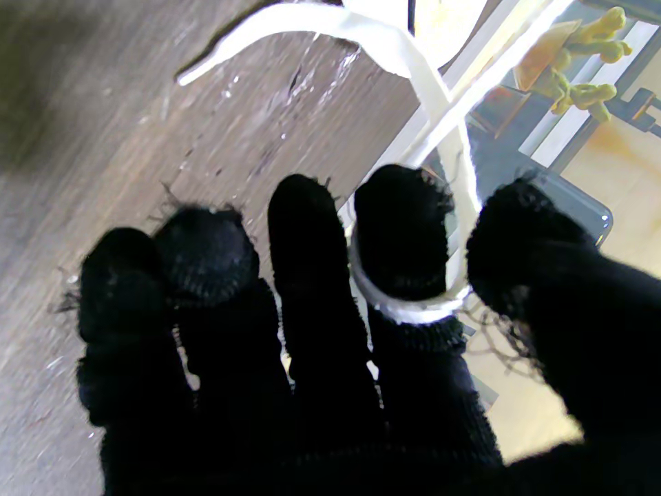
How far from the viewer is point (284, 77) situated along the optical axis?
7.23 inches

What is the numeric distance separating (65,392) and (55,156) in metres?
0.157

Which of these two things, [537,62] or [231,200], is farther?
[537,62]

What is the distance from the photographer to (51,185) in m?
0.108

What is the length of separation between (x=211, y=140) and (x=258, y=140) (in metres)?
0.041

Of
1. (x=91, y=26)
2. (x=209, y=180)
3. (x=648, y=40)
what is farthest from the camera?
(x=648, y=40)

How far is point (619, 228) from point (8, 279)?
61.7 centimetres

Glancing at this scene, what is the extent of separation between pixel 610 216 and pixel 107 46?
1.922ft

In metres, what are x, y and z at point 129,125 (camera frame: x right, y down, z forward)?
(-0.065, -0.040, 0.120)

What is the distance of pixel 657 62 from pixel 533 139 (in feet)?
0.541

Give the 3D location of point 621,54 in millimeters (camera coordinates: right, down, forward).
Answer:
(362, -241, 484)

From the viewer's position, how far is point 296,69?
0.189m

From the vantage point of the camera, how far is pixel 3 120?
8.5 cm

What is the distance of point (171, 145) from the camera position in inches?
5.75

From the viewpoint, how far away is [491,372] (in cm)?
54.2

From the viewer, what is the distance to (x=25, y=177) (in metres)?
0.099

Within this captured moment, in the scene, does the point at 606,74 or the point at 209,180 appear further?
the point at 606,74

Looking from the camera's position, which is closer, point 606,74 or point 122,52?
point 122,52

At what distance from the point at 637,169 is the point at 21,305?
63.1 centimetres

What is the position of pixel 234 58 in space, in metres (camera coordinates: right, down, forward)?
(-0.037, -0.073, 0.144)

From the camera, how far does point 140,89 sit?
0.115 meters

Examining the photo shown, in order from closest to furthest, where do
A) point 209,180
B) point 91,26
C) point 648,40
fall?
point 91,26 < point 209,180 < point 648,40

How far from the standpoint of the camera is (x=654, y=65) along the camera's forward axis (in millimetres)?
482
